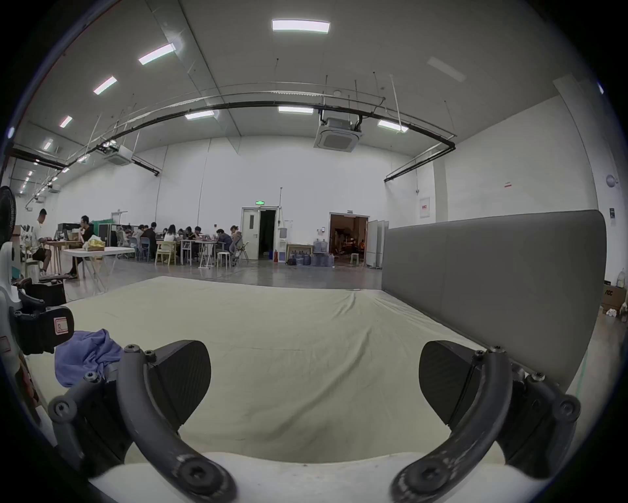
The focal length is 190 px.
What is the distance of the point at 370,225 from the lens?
729.2 cm

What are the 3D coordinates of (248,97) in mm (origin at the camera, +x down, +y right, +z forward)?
(-4990, -2130, 4387)

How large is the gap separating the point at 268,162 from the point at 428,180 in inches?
258.17

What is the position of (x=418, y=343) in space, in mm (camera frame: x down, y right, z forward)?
(360, 413, 606)

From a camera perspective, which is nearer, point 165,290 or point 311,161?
point 165,290

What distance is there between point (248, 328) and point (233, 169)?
7.843 m

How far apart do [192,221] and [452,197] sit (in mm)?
10458

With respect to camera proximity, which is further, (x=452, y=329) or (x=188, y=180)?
(x=188, y=180)

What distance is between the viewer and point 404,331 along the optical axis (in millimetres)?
718

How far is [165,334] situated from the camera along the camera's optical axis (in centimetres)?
51.5

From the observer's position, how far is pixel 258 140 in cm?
683.9

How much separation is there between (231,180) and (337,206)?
457.3 centimetres

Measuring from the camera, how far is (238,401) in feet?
1.032

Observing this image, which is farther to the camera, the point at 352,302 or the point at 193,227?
the point at 193,227

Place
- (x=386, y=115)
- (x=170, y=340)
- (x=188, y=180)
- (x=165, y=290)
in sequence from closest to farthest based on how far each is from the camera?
1. (x=170, y=340)
2. (x=165, y=290)
3. (x=386, y=115)
4. (x=188, y=180)

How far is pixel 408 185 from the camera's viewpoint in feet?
23.214

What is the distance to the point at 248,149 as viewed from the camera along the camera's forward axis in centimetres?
682.4

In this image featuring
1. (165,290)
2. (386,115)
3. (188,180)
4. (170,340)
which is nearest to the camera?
(170,340)

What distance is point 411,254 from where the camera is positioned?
1.101 meters

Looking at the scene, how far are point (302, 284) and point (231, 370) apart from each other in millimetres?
4193

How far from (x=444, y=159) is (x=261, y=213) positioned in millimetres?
7986

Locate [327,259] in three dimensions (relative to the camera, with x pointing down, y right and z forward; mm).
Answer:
(279, 510, 7220)

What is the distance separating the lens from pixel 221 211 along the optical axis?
22.815 feet
